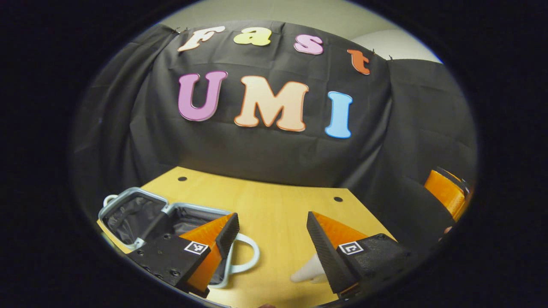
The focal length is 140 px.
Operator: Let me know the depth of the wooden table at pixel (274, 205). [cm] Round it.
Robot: Estimated at 53 cm.
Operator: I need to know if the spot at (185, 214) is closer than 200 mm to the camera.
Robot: No.
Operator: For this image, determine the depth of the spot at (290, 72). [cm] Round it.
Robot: Its depth is about 56 cm.
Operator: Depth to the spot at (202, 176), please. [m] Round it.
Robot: Close to 0.67 m.
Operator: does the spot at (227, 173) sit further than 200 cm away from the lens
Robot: No.
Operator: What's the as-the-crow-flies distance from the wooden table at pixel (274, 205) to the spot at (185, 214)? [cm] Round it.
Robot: Looks like 35 cm.
